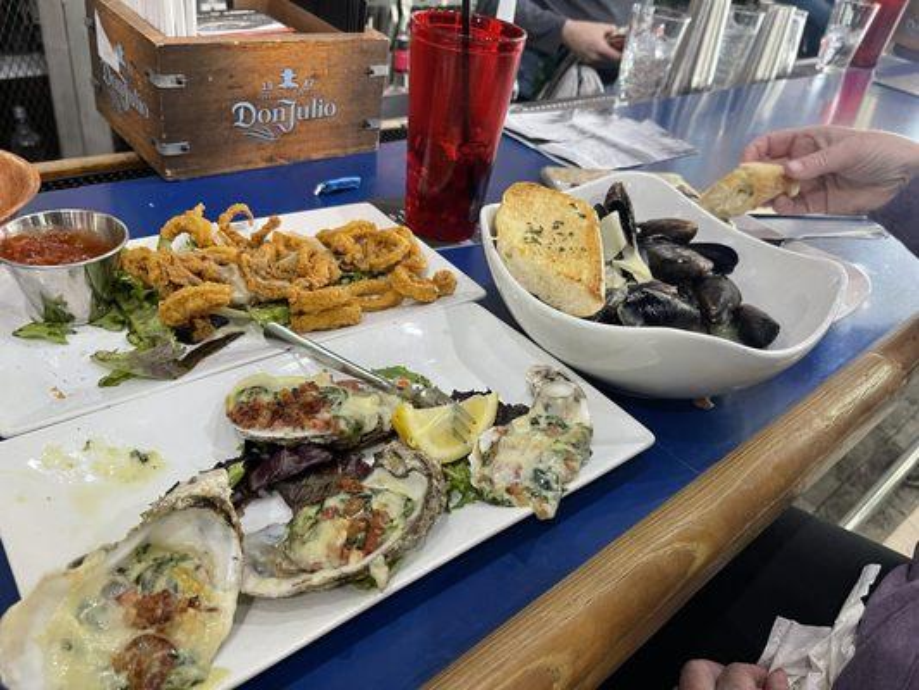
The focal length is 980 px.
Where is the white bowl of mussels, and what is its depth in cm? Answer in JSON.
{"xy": [678, 297], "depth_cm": 56.5}
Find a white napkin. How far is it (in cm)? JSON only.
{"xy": [595, 138], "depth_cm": 101.0}
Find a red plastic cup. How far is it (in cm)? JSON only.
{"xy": [456, 118], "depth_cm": 66.8}
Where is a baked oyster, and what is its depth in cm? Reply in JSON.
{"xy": [338, 521], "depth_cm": 45.7}
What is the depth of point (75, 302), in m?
0.547
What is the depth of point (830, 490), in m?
1.135
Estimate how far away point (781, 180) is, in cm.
75.9
